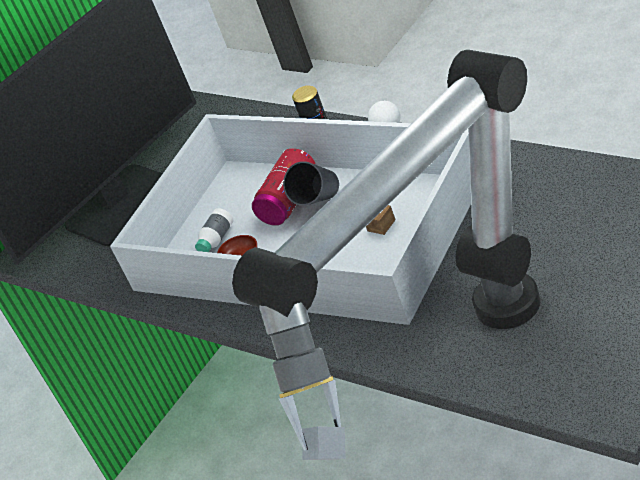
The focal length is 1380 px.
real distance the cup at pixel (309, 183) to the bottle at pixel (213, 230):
0.21 metres
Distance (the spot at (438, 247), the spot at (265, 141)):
0.52 metres
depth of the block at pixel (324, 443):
2.00 metres
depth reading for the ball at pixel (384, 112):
2.79 metres
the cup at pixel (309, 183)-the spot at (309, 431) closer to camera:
The spot at (309, 431)
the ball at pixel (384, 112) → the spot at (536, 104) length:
1.27 metres
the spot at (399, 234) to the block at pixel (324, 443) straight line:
0.67 metres
